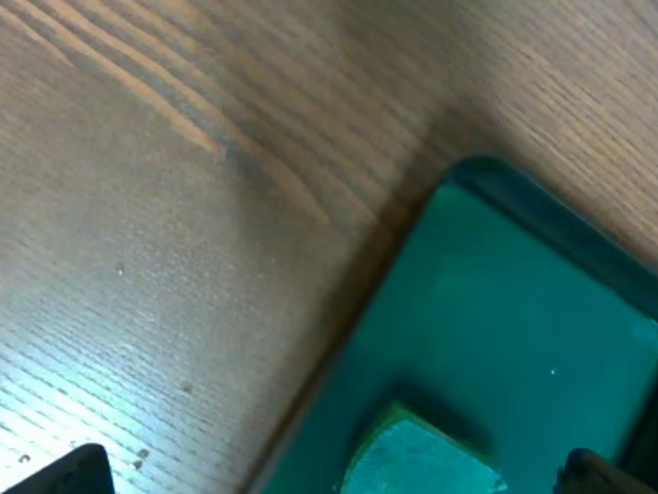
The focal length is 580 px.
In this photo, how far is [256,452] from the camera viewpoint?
10.77 inches

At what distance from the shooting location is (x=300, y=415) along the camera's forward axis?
27.9cm

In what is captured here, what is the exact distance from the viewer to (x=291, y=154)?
0.948 feet

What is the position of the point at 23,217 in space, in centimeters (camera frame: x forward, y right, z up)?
(25.8, -13.7, 1.3)

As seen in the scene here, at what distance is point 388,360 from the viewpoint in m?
0.289

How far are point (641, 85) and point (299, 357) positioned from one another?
25.5 centimetres

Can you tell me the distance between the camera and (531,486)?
0.302 meters

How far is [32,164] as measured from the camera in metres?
0.261

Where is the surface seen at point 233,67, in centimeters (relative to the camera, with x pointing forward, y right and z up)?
(28.5, -4.6, 8.7)

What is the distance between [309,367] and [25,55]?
19.5cm

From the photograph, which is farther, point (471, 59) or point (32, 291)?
point (471, 59)

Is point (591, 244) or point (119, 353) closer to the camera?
point (119, 353)

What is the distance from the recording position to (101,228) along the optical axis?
265 millimetres

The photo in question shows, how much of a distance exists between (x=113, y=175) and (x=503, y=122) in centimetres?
20.5

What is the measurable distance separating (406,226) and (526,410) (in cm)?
11.9

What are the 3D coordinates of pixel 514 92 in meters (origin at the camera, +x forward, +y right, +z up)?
(0.320, 0.103, 0.085)

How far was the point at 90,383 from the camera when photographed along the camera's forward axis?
0.259 m

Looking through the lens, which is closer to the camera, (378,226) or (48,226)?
(48,226)

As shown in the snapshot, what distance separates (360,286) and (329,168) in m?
0.062

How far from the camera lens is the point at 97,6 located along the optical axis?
0.894 feet

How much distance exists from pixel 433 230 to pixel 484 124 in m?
0.068
